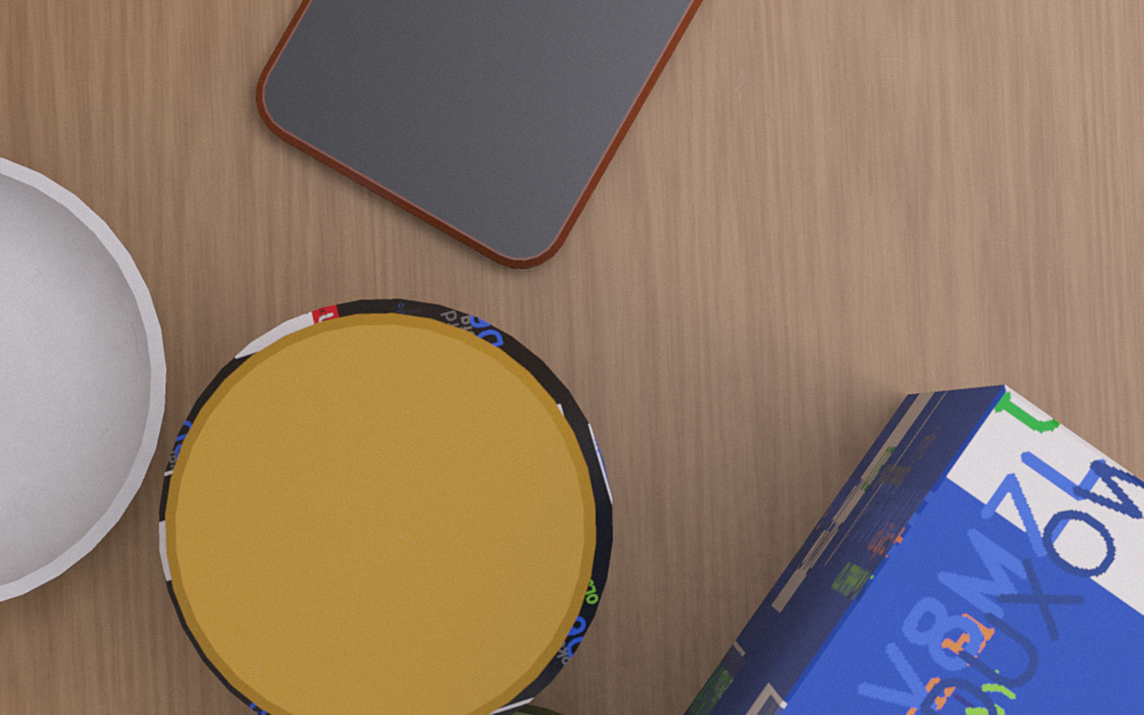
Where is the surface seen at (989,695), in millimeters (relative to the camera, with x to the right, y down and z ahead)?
(68, 55, 570)

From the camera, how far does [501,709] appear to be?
24.28 inches

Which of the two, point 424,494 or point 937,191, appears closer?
point 424,494

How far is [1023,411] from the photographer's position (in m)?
0.57

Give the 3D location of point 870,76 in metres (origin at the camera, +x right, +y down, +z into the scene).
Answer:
(0.063, -0.059, 0.737)

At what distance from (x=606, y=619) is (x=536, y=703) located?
0.075 feet

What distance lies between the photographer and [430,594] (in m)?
0.60

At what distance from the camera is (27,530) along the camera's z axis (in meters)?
0.72

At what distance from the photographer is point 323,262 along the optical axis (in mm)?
736

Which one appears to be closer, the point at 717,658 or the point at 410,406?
the point at 410,406

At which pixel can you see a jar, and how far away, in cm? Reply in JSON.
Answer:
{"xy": [385, 517], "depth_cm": 59.9}

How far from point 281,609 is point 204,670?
140 millimetres

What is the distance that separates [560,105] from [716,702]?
132 mm

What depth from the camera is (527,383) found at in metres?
0.60

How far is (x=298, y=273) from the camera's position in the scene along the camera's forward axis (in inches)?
28.99

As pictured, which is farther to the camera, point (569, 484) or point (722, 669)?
point (722, 669)

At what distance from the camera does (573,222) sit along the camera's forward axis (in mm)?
730

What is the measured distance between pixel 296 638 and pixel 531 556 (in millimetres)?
43
